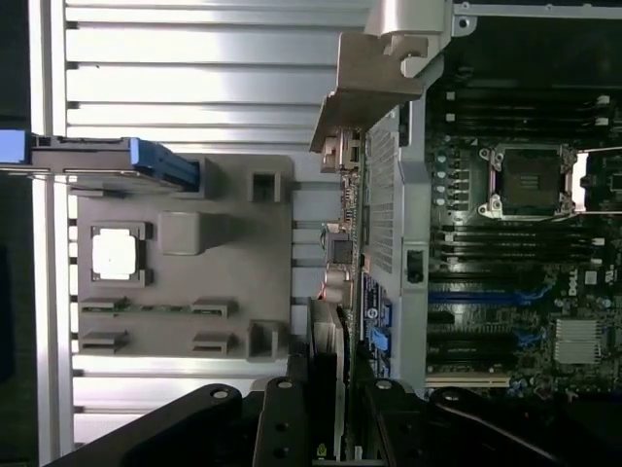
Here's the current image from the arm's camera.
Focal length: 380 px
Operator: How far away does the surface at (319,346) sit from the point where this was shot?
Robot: approx. 13.6 centimetres
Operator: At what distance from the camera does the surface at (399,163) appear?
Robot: approx. 24.0 centimetres
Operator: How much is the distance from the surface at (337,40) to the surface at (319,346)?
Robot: approx. 34.8 centimetres
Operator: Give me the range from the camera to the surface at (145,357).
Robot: approx. 40.1 centimetres
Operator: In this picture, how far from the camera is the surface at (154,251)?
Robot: approx. 39.0 centimetres
